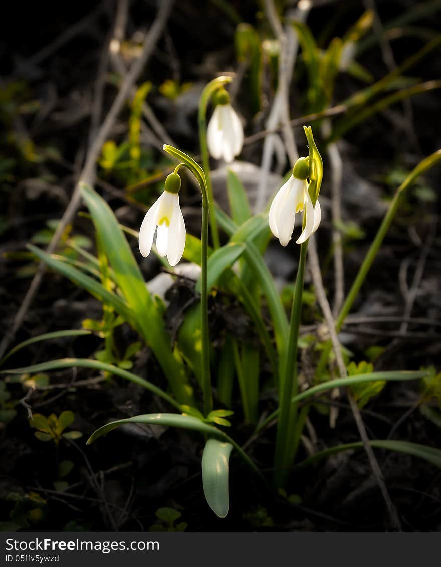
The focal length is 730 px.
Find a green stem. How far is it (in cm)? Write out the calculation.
Pixel: (204, 271)
Edge pixels: (186, 154), (211, 410)
Span in the image = sqrt((211 - 186)^2 + (410 - 154)^2) = 257 px
Physical span: about 8.3 cm
Depth = focal length * physical span / span in the image = 730 * 8.3 / 257 = 23.6 cm
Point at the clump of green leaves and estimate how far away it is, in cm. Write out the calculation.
Pixel: (54, 427)
Edge pixels: (30, 425), (80, 431)
Span in the image = sqrt((80 - 30)^2 + (431 - 425)^2) = 50 px
Physical span: about 1.9 cm
Depth = focal length * physical span / span in the image = 730 * 1.9 / 50 = 27.7 cm
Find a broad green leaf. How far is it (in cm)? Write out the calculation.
Pixel: (136, 291)
Edge pixels: (85, 185), (190, 403)
Span in the image = sqrt((190 - 85)^2 + (403 - 185)^2) = 242 px
Physical span: about 9.4 cm
Depth = focal length * physical span / span in the image = 730 * 9.4 / 242 = 28.4 cm
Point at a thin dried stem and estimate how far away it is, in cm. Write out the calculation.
Pixel: (345, 374)
Edge pixels: (310, 238), (394, 528)
Span in the image = sqrt((394 - 310)^2 + (528 - 238)^2) = 302 px
Physical span: about 11.1 cm
Depth = focal length * physical span / span in the image = 730 * 11.1 / 302 = 26.8 cm
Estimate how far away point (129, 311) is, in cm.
28.8
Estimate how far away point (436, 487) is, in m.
0.278
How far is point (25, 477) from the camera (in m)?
0.274
